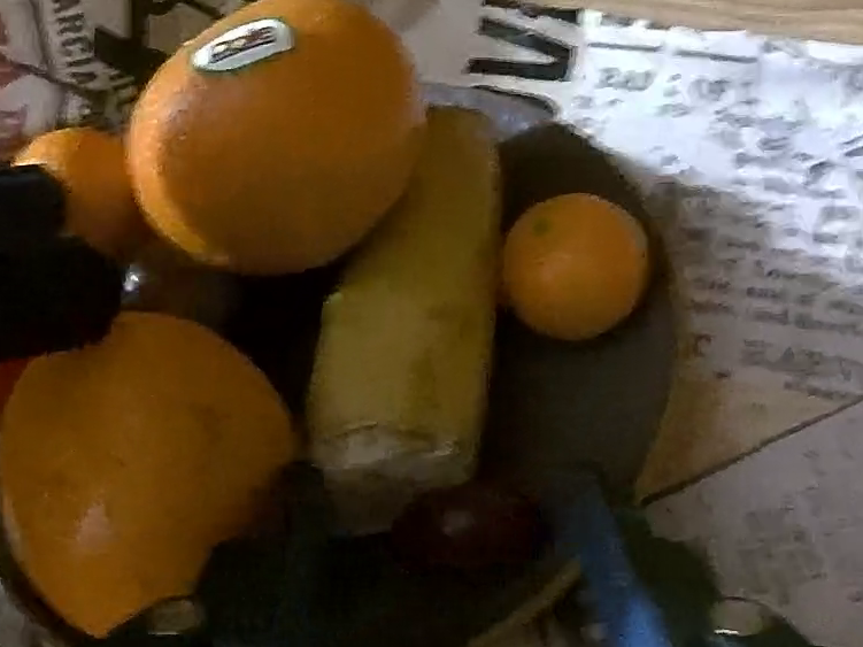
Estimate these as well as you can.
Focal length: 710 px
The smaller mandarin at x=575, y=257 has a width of 3cm.
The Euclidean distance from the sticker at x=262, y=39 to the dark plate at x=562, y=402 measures 10cm.
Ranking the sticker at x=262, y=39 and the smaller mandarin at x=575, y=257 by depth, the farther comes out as the smaller mandarin.
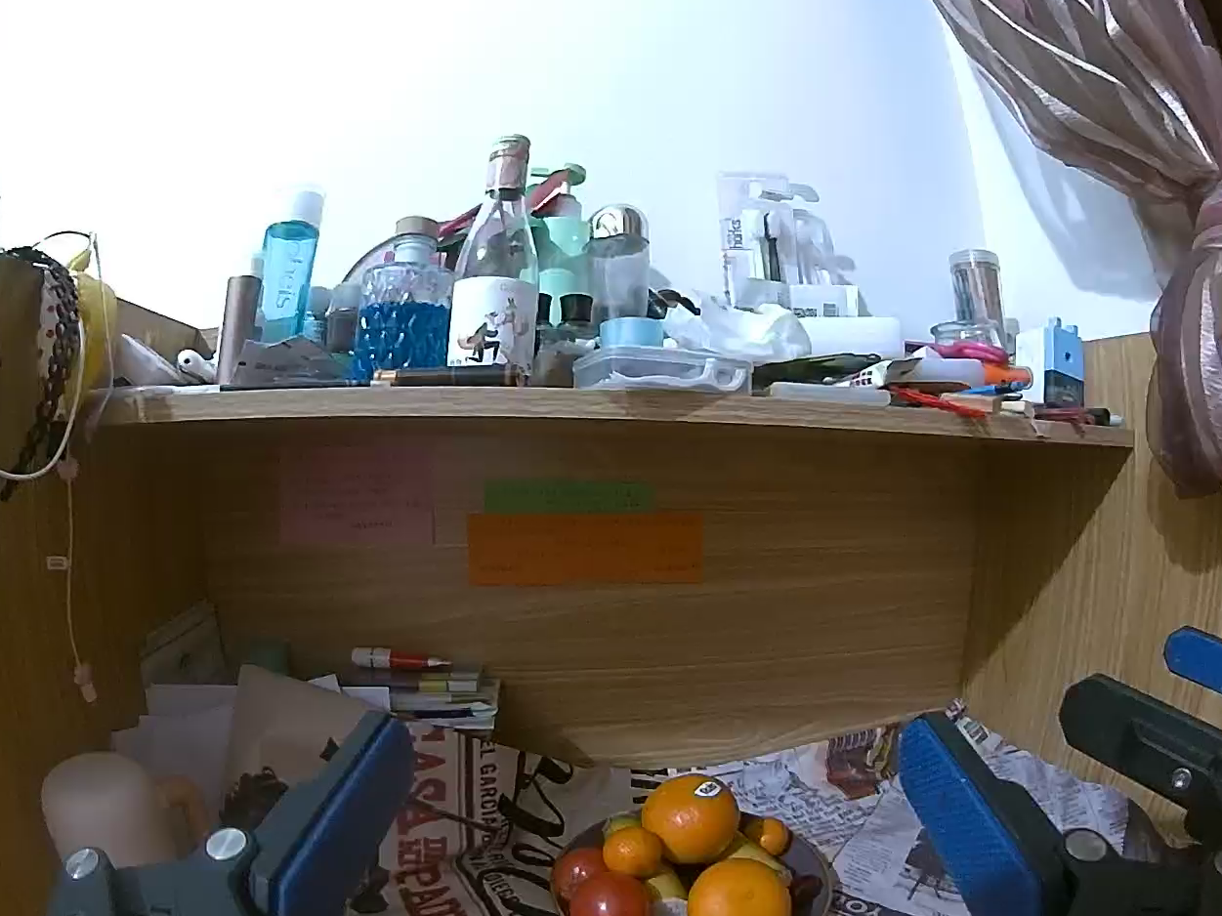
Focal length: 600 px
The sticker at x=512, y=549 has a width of 6cm.
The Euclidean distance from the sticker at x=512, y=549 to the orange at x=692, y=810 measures 26cm.
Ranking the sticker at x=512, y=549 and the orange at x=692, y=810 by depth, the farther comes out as the sticker.
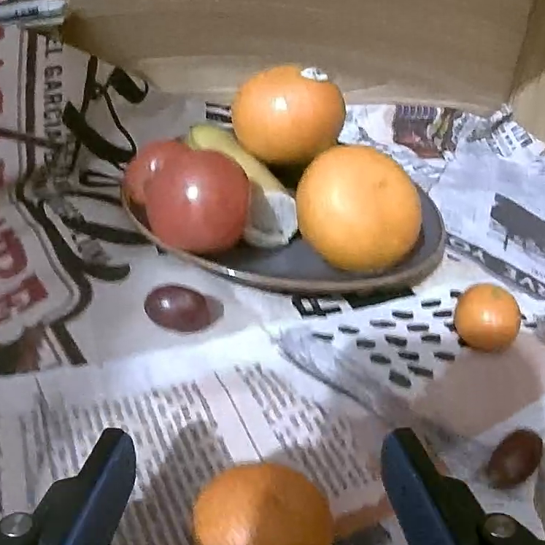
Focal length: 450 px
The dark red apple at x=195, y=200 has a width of 4cm.
